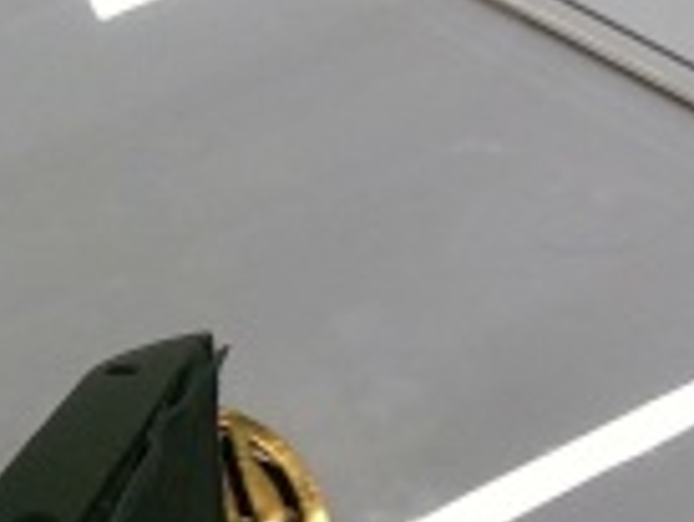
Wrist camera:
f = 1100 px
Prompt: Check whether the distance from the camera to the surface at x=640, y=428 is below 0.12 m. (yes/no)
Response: No.

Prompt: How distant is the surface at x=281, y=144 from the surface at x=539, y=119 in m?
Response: Approx. 0.047 m.

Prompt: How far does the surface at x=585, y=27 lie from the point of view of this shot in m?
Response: Approx. 0.212 m.

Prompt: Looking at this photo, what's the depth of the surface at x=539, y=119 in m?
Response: Approx. 0.201 m.

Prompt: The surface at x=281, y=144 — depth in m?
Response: Approx. 0.197 m.

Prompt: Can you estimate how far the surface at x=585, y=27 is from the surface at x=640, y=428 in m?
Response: Approx. 0.083 m.

